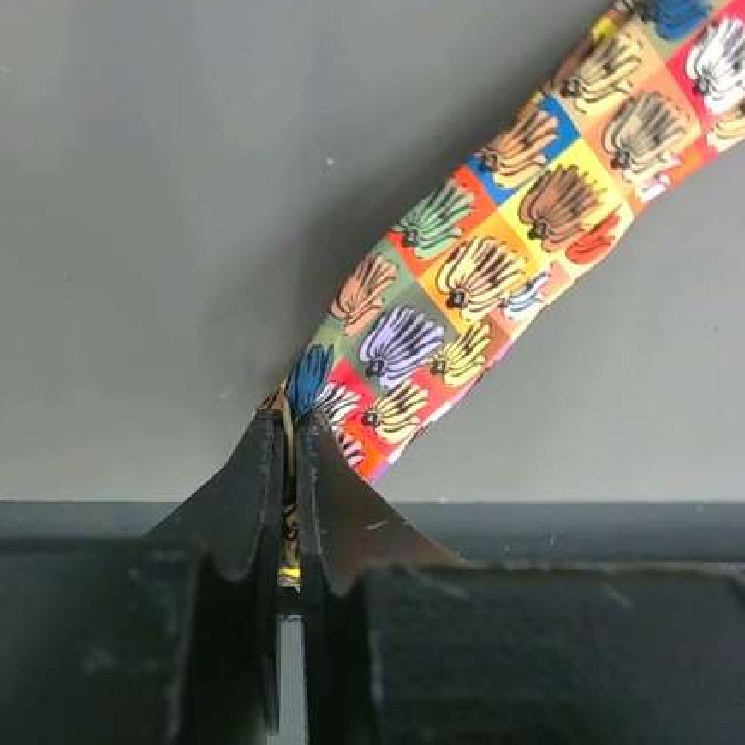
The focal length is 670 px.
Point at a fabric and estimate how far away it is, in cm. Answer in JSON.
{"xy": [703, 52], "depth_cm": 13.5}
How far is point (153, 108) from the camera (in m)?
0.14
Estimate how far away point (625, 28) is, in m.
0.14
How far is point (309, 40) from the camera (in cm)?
14.3
